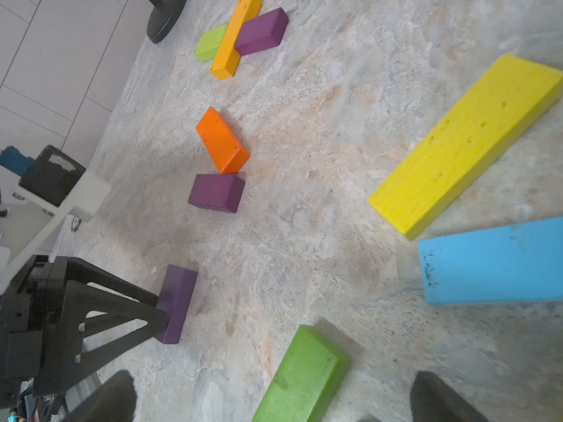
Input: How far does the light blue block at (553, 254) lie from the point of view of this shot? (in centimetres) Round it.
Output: 11 centimetres
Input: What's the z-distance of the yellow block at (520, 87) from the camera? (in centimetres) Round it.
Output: 13 centimetres
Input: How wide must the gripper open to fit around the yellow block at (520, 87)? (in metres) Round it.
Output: 0.03 metres
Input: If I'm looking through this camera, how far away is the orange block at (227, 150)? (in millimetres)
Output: 266 millimetres
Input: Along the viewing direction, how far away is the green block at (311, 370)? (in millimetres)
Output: 154 millimetres
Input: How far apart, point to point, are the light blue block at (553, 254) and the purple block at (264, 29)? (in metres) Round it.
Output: 0.29 metres
